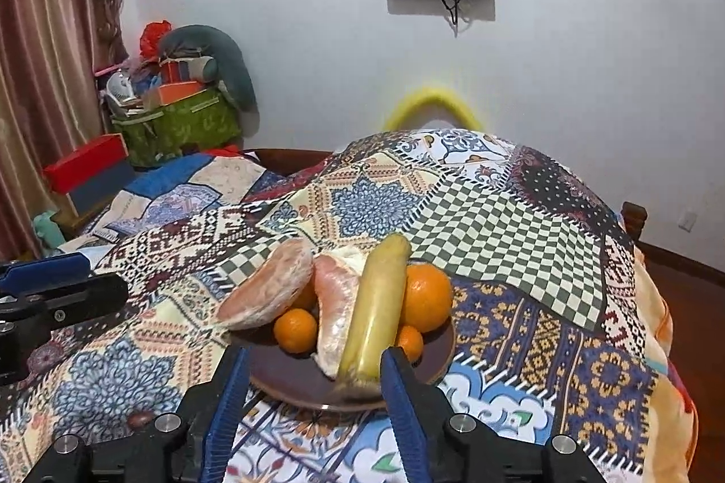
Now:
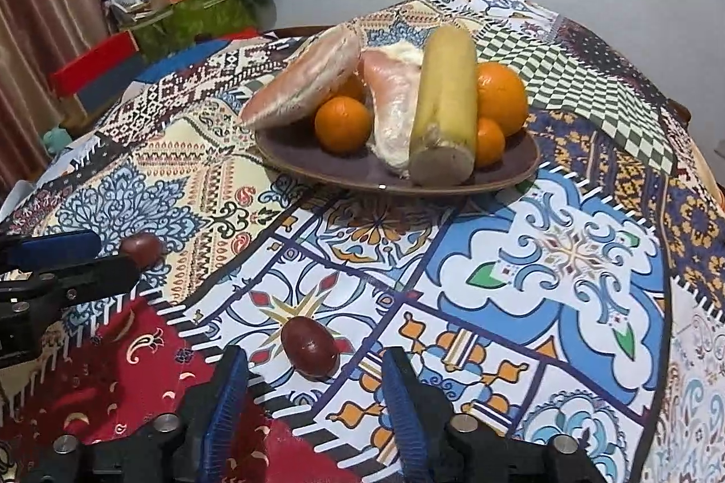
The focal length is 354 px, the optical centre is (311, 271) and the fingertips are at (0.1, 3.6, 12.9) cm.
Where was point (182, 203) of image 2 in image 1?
[173, 383]
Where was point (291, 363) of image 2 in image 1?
out of view
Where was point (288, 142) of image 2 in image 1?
[253, 340]
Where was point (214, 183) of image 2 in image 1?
[197, 369]
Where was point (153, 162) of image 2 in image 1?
[147, 338]
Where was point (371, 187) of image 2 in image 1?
[308, 405]
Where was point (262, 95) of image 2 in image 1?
[233, 300]
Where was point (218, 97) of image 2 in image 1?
[198, 278]
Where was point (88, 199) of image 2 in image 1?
[95, 363]
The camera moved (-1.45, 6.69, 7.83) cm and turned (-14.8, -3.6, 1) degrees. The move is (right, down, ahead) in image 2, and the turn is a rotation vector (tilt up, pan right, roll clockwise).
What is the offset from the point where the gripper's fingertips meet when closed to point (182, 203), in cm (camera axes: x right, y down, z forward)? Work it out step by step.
Same point in image 1: (173, 383)
Lens distortion: too large to triangulate
Depth ≈ 21.3 cm
Right of the camera ≈ -8.2 cm
Down from the camera ≈ -4.3 cm
Offset = (right, down, depth) - fingertips = (-8.2, -4.3, 21.3) - (0.1, 3.6, 12.9) = (-8.3, -7.9, 8.4) cm
Between the fingers? no
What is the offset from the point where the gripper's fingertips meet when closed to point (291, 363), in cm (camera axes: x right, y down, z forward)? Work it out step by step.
Same point in image 1: out of view, so can't triangulate
Depth ≈ 13.6 cm
Right of the camera = (x - centre x) * depth / focal length = (291 - 311) * 13.6 / 354 = -0.8 cm
Down from the camera = (y - centre y) * depth / focal length = (363 - 271) * 13.6 / 354 = 3.5 cm
Offset = (right, down, depth) - fingertips = (-0.8, 3.5, 13.6) - (0.1, 3.6, 12.9) = (-0.9, -0.1, 0.7) cm
Between the fingers? maybe
